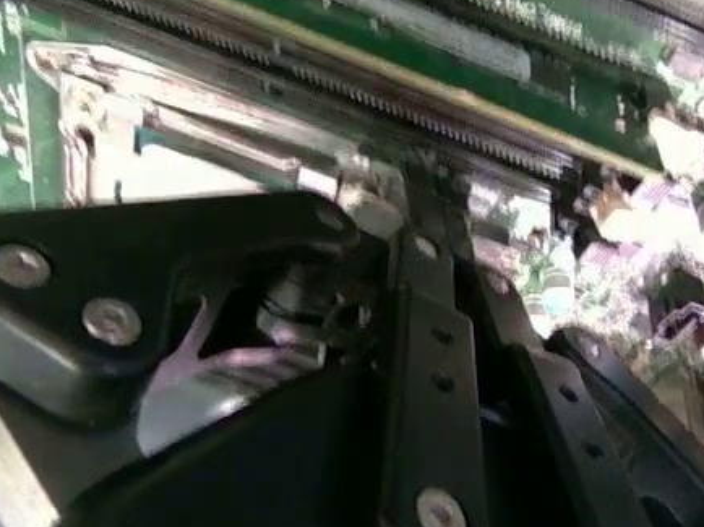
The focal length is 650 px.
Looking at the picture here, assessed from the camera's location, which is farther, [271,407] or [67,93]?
[67,93]

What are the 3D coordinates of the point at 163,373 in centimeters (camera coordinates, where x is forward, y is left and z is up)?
(9.2, 2.7, -1.6)

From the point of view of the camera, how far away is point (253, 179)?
0.519 feet

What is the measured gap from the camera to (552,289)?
0.162 m

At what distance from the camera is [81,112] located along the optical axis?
0.511 feet

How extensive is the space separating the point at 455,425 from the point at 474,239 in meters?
0.088

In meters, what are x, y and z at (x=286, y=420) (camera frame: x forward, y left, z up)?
(0.075, 0.008, -0.018)

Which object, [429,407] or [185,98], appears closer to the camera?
[429,407]

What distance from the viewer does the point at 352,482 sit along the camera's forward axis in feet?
0.234

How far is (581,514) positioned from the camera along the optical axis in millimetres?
71

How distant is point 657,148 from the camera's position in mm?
112

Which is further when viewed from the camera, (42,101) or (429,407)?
(42,101)

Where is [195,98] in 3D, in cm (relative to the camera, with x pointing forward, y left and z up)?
(14.9, 3.6, 3.8)

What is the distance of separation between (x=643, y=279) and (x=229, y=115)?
0.111m

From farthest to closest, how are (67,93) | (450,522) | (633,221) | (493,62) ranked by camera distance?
(67,93) → (633,221) → (493,62) → (450,522)

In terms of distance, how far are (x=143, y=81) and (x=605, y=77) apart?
0.101 meters

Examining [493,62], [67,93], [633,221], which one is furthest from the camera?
[67,93]

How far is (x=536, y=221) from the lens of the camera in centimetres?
15.7

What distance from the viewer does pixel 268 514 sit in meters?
0.064

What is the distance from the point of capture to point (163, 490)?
0.061 metres

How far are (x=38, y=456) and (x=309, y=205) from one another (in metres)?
0.059

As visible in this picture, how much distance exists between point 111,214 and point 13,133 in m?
0.108

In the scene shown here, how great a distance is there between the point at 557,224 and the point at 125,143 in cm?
10.5
